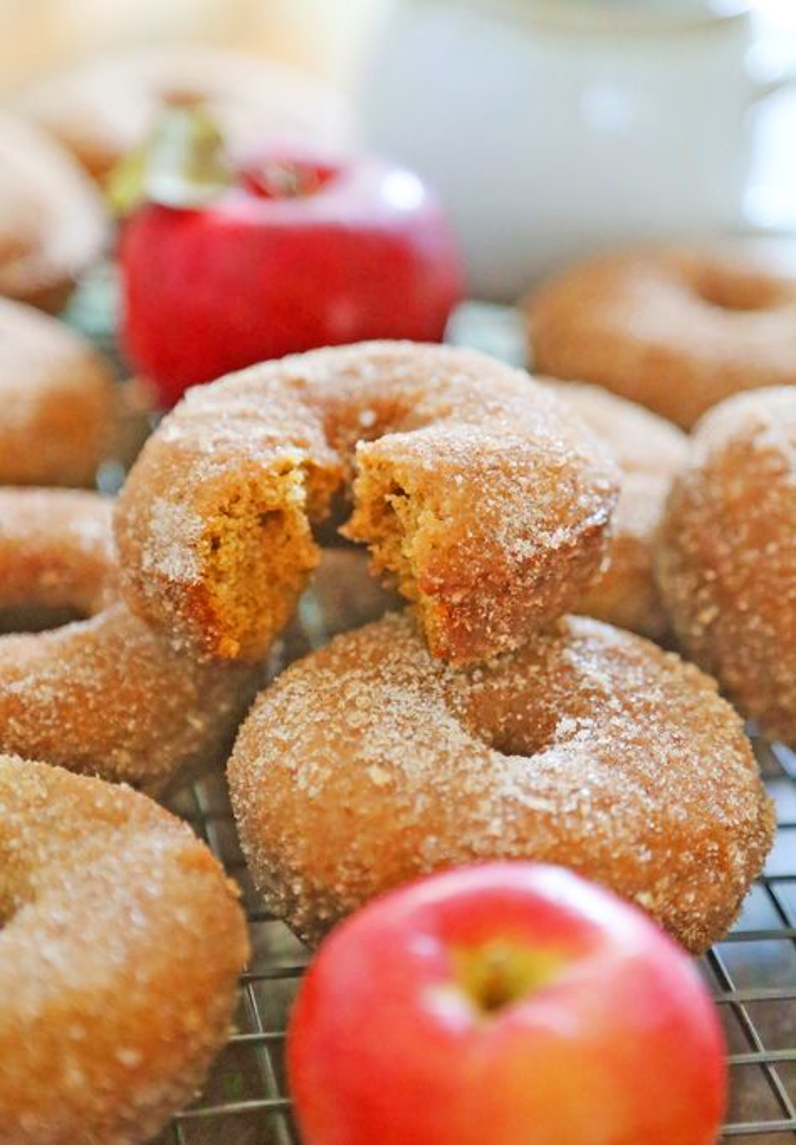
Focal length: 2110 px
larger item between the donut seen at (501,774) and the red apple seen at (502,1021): the donut
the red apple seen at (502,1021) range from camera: 263mm
